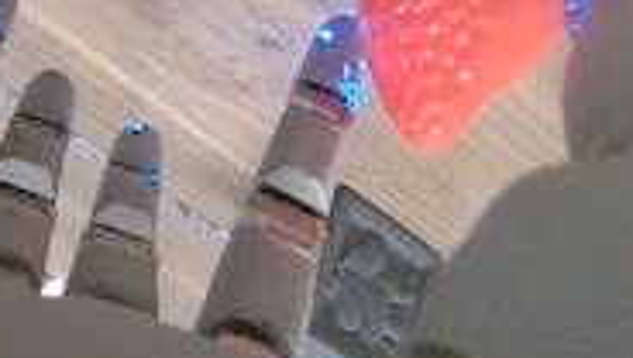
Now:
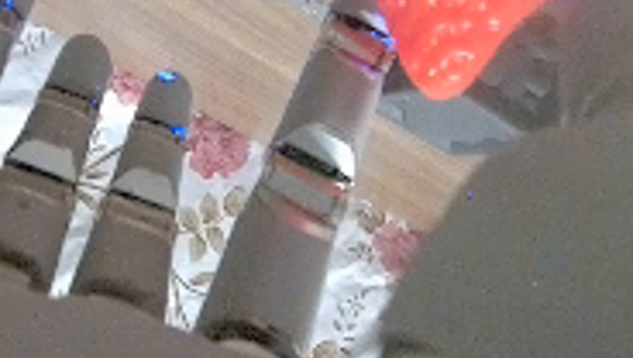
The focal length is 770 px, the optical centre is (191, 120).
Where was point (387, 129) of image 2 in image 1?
hidden
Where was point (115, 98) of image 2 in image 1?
hidden
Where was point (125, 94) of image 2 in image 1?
hidden
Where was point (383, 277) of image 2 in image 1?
out of view
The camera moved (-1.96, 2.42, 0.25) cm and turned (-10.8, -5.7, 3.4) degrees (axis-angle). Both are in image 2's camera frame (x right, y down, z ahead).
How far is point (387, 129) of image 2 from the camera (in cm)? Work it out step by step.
In image 1: hidden, so can't triangulate
Depth by eye ≈ 49.1 cm
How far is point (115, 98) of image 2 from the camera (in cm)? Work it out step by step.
In image 1: hidden, so can't triangulate
Depth by eye ≈ 60.3 cm
